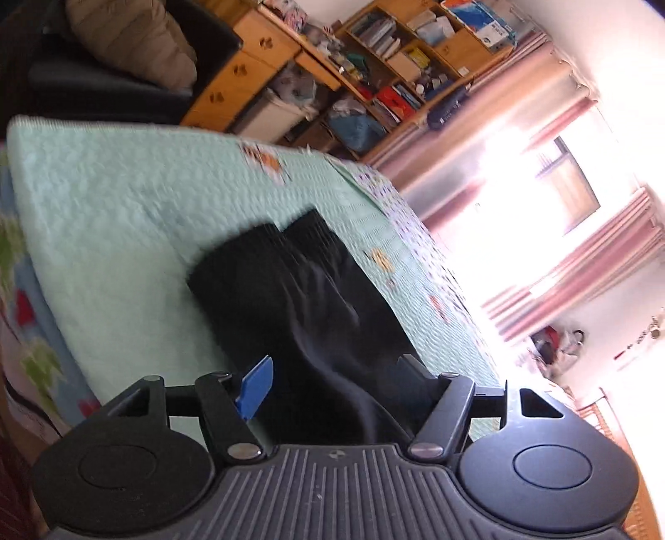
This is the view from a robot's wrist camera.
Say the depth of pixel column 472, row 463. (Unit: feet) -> Approximately 0.2 feet.
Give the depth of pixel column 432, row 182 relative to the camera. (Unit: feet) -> Approximately 7.5 feet.
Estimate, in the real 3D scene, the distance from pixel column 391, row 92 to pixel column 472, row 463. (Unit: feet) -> Approximately 7.7 feet.
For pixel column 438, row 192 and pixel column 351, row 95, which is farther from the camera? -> Pixel column 438, row 192.
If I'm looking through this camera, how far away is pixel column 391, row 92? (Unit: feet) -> Approximately 6.2 feet.
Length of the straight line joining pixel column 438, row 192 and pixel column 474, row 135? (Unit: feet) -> Approximately 1.9 feet.
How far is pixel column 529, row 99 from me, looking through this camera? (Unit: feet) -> Approximately 5.9 feet.
